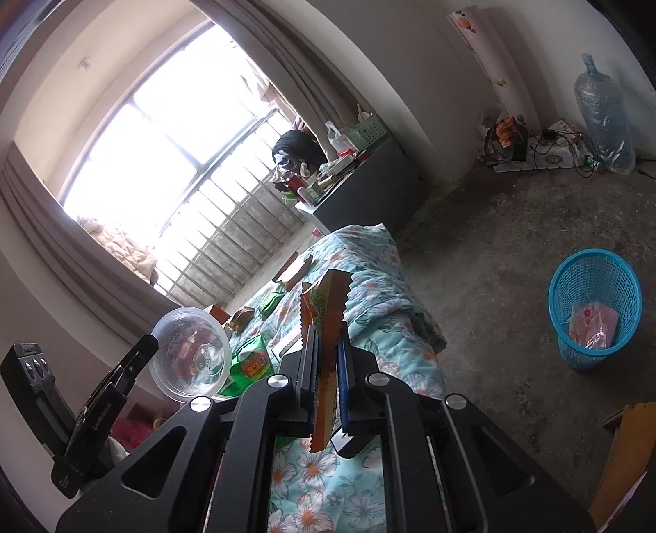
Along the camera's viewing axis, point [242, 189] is 224.3 cm out.
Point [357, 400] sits 7.1 cm from the camera.
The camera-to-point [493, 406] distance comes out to 49.1 cm.
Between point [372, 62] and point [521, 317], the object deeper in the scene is point [372, 62].
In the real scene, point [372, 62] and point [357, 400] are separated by 127.0 cm, point to point.
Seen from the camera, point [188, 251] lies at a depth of 228.3 cm.
